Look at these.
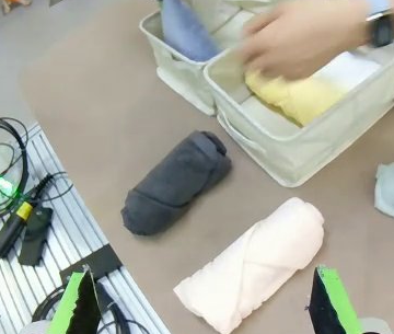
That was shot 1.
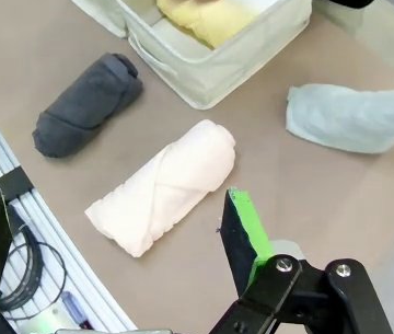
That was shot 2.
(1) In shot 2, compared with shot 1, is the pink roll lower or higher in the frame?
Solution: higher
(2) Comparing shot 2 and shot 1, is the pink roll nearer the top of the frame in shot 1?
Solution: no
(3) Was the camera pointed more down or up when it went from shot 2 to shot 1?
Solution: up
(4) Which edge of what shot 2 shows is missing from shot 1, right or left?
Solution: right
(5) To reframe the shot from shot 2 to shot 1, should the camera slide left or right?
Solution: left
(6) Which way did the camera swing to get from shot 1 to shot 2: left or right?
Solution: right
